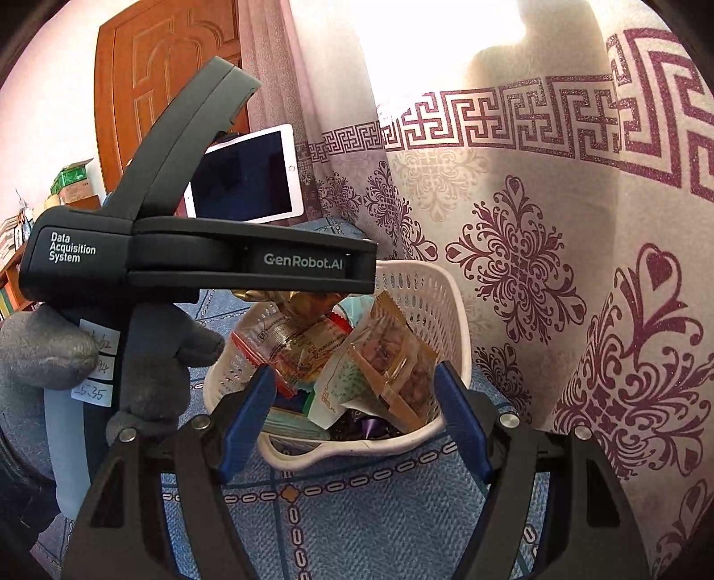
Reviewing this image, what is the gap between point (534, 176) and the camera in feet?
0.457

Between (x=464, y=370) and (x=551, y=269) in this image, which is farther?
(x=551, y=269)

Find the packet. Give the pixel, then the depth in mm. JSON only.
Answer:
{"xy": [308, 304], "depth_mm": 161}

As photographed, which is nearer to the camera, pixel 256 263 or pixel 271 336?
pixel 256 263

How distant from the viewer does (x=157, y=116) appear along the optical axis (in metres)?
0.716

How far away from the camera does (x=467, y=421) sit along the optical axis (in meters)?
0.075

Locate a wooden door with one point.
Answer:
(156, 89)

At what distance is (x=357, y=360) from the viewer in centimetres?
14.0

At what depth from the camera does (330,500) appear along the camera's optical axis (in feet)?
0.449

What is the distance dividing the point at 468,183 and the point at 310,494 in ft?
0.852

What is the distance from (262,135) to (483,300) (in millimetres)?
423

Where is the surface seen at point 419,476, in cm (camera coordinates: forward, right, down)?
(13.9, 3.9, 11.3)

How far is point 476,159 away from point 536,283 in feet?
0.352

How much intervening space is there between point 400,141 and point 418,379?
7.57 inches

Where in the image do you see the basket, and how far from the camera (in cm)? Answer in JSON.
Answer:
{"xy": [429, 304], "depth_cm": 21.8}

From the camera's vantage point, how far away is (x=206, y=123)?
73mm

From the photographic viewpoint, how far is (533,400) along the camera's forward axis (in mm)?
204

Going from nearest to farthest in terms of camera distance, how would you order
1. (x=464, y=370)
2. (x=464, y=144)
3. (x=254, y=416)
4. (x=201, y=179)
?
(x=254, y=416), (x=464, y=370), (x=464, y=144), (x=201, y=179)

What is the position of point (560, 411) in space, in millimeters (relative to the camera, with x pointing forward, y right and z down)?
(113, 117, 66)

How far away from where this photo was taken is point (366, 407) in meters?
0.124
